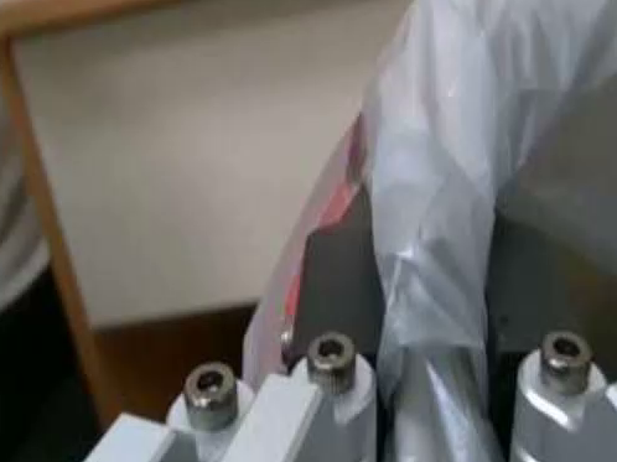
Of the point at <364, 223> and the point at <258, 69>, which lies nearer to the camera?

the point at <364, 223>

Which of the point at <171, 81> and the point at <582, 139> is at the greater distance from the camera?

the point at <171, 81>

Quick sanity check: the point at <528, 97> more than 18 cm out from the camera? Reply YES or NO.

NO

